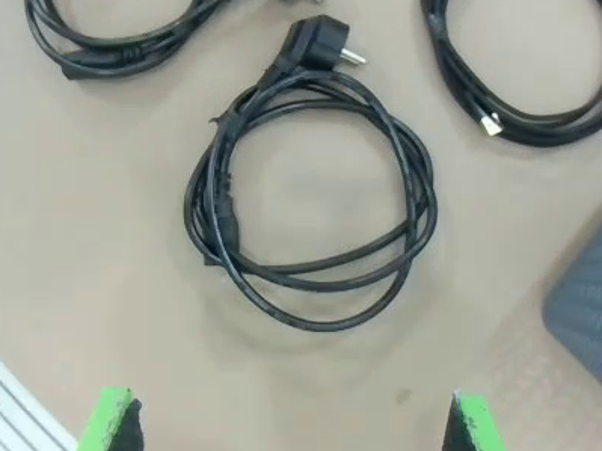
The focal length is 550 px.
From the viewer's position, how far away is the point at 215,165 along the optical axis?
33.8cm

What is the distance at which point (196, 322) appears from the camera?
0.362 m

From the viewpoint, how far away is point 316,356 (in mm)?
357

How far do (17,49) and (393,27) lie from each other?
0.287 metres

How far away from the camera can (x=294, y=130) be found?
363mm

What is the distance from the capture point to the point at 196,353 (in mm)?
361

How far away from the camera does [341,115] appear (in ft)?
1.187

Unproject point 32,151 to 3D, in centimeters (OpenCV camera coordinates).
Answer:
(-20.0, -5.6, 37.3)

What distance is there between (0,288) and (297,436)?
24.6 centimetres

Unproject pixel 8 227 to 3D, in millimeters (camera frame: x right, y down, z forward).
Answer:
(-220, -1, 372)

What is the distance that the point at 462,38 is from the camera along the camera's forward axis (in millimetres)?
359

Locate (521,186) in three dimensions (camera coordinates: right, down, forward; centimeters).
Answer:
(15.0, -2.8, 35.4)

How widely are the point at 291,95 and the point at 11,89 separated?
22.0 cm

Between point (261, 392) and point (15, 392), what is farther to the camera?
point (15, 392)

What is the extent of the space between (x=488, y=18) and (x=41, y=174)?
1.120 ft

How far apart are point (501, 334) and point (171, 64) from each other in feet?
0.971

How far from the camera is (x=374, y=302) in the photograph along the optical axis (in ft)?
1.167

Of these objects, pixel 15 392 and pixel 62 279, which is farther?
pixel 15 392

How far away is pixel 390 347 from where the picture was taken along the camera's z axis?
1.163ft

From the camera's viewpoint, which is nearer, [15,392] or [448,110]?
[448,110]
